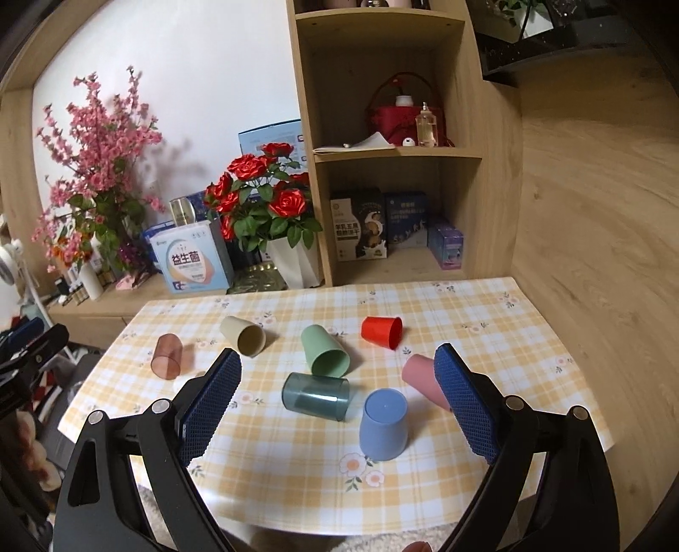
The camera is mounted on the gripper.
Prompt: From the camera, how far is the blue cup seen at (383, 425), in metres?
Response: 0.265 m

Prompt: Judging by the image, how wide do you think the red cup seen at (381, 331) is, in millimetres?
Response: 57 mm

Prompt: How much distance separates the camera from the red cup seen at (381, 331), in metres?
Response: 0.477 m

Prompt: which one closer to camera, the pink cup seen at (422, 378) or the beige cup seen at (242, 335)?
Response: the pink cup

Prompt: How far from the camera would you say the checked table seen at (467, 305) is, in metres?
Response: 0.580 m

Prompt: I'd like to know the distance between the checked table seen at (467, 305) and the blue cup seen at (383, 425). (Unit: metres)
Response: 0.425 m

